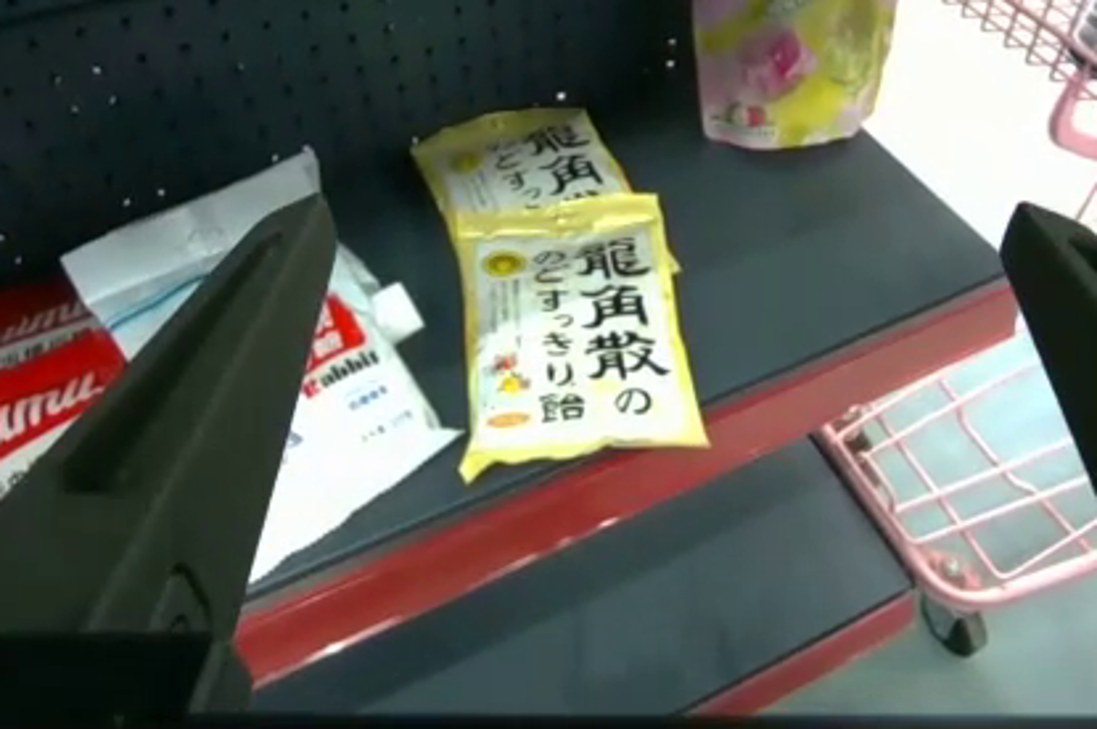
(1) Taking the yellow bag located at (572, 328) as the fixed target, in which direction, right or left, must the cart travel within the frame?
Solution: left
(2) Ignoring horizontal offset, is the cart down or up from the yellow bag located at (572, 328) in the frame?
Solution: down
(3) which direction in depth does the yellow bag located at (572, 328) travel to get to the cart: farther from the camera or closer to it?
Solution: farther
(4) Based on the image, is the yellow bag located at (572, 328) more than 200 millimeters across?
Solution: Nope
